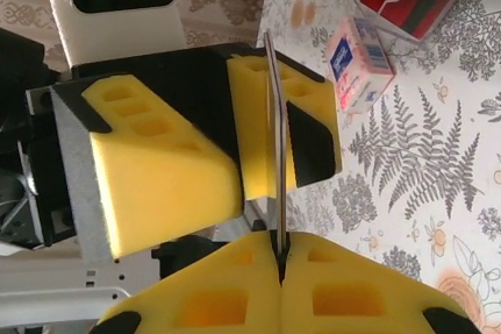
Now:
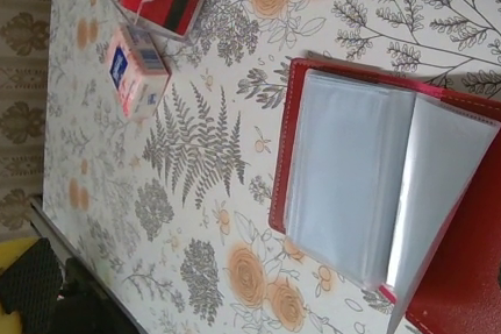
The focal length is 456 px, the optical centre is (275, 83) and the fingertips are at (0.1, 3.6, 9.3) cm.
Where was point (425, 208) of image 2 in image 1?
out of view
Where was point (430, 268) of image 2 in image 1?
out of view
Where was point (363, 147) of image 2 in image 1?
out of view
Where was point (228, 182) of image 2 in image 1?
[450, 203]
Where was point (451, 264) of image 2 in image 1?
out of view
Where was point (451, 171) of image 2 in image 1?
out of view
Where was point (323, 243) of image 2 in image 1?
out of view
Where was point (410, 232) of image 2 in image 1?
out of view
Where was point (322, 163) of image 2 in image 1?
out of view
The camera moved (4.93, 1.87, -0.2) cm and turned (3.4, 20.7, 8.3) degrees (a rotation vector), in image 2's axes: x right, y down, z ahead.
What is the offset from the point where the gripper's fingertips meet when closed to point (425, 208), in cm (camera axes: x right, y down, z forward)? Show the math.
Match in image 1: out of view, so can't triangulate
Depth by eye ~ 19.5 cm
Right of the camera = (x - centre x) * depth / focal length = (425 - 275) * 19.5 / 456 = 6.4 cm
Down from the camera = (y - centre y) * depth / focal length = (208 - 83) * 19.5 / 456 = 5.3 cm
Offset = (right, down, depth) - fingertips = (6.4, 5.3, 19.5) - (0.1, 3.6, 9.3) = (6.3, 1.7, 10.2) cm
Between the fingers? no
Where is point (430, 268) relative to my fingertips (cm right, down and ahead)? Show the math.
Match in image 1: out of view, so can't triangulate
Depth by eye ~ 19.6 cm
Right of the camera = (x - centre x) * depth / focal length = (430 - 275) * 19.6 / 456 = 6.7 cm
Down from the camera = (y - centre y) * depth / focal length = (268 - 83) * 19.6 / 456 = 8.0 cm
Offset = (right, down, depth) - fingertips = (6.7, 8.0, 19.6) - (0.1, 3.6, 9.3) = (6.6, 4.4, 10.3) cm
Between the fingers? no
